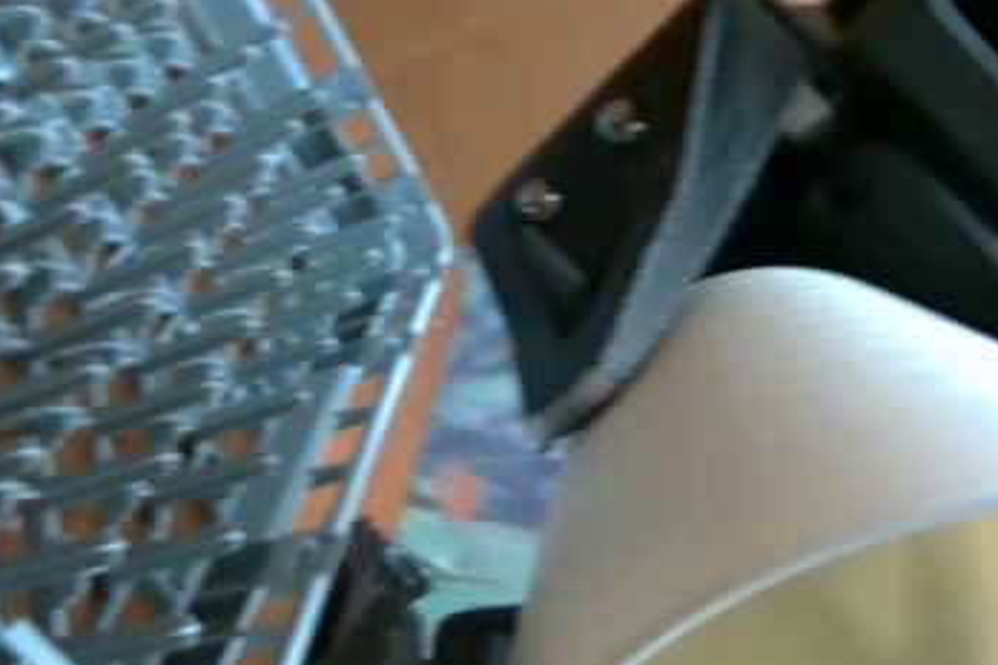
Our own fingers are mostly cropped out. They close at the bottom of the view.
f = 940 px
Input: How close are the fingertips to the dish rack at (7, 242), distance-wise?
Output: 42.5 centimeters in a straight line.
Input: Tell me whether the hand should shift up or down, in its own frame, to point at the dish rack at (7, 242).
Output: Move down.
